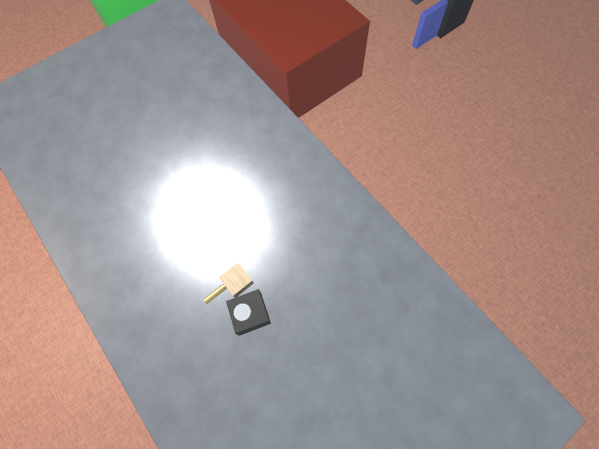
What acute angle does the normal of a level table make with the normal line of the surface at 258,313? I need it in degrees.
0
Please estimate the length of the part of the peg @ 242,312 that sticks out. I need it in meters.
0.008
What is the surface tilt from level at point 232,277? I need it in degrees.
0
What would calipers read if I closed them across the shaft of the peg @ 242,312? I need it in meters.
0.040
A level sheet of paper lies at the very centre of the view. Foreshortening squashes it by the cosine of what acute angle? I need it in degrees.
21
